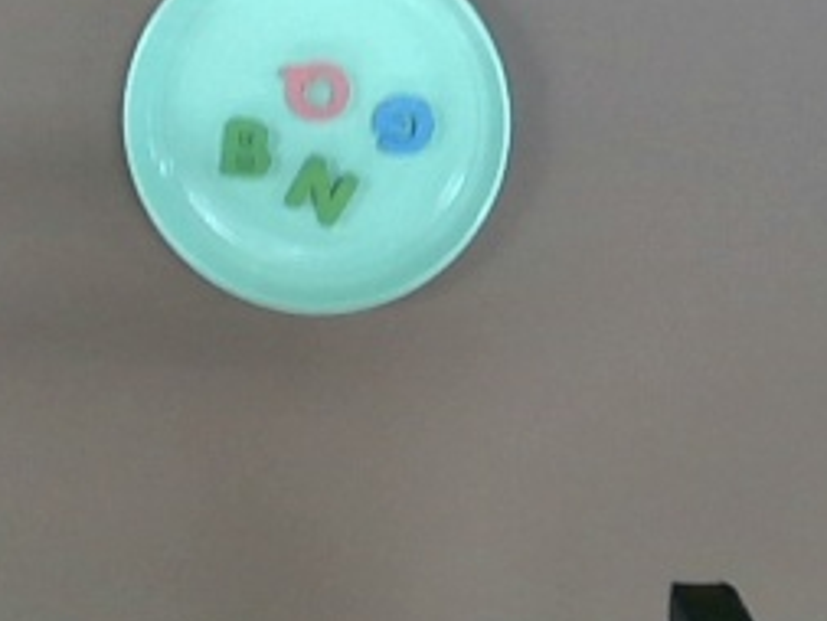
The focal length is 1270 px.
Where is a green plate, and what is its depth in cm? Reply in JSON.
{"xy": [318, 96], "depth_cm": 66.6}
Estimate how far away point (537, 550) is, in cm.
71.1
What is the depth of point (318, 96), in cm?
66.6
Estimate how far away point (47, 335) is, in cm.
70.3
